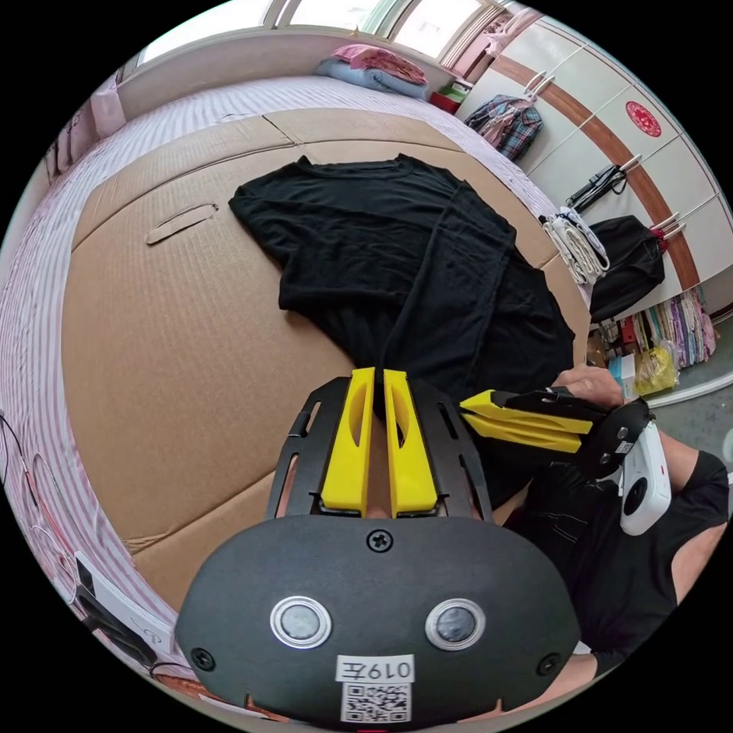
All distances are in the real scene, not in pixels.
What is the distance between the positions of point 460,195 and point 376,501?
804 millimetres

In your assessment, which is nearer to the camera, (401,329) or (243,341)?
(243,341)

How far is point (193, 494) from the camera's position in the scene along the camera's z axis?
20.0 centimetres

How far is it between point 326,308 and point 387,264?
145 millimetres

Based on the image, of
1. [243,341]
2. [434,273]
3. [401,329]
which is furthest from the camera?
[434,273]

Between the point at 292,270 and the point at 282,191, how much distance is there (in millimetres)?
226

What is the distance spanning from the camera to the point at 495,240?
0.48 meters

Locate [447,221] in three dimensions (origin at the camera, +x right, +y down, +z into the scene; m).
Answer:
(0.194, -0.353, 0.448)

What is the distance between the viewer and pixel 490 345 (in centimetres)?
38.9

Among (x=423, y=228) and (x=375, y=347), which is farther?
(x=423, y=228)

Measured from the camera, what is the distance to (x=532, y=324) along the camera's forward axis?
45.9 centimetres

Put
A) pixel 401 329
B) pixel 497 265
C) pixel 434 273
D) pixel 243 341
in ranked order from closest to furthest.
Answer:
1. pixel 243 341
2. pixel 401 329
3. pixel 434 273
4. pixel 497 265

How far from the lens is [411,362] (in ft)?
1.03

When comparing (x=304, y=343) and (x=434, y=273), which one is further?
(x=434, y=273)

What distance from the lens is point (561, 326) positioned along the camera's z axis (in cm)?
51.2

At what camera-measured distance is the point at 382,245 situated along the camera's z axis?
0.37m

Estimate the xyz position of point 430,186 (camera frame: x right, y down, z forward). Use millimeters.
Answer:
(179, -513, 489)

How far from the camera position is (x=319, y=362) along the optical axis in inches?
11.55

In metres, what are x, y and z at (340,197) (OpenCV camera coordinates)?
(-0.056, -0.349, 0.377)

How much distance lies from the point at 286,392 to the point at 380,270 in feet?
0.80

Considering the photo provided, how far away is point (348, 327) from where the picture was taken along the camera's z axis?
0.977 ft

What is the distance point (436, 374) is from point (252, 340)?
0.27 m

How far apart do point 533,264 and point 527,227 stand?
26.3 centimetres
